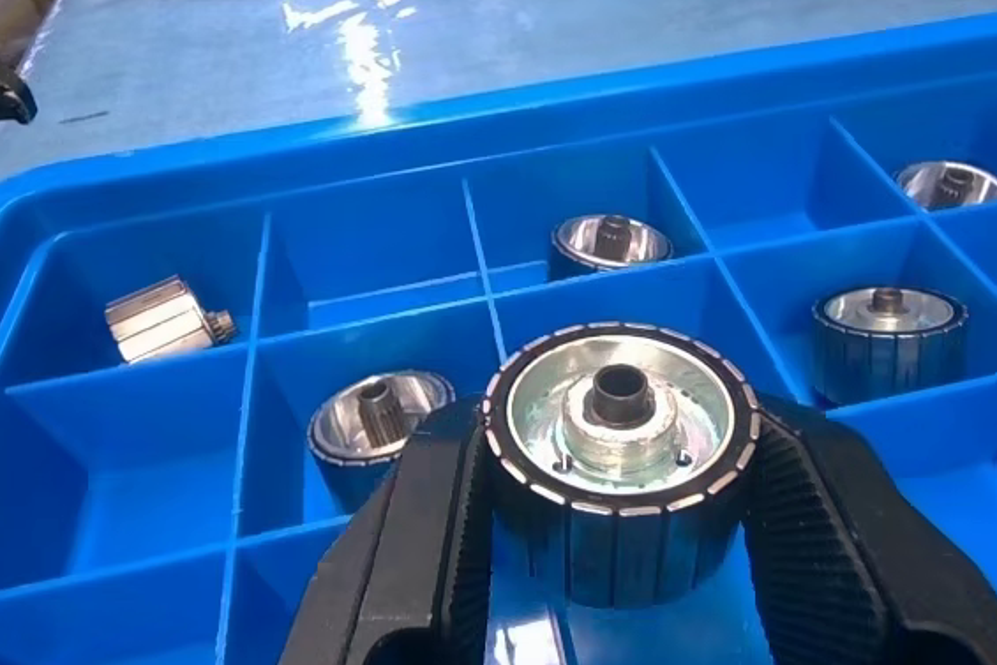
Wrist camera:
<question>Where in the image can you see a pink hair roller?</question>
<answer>I don't see a pink hair roller.</answer>
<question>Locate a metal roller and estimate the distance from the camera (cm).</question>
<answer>[618, 417], 8 centimetres</answer>
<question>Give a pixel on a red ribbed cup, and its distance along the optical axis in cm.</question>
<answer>I can't find the red ribbed cup in this picture.</answer>
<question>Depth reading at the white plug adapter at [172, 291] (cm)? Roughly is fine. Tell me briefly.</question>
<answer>I can't find the white plug adapter in this picture.</answer>
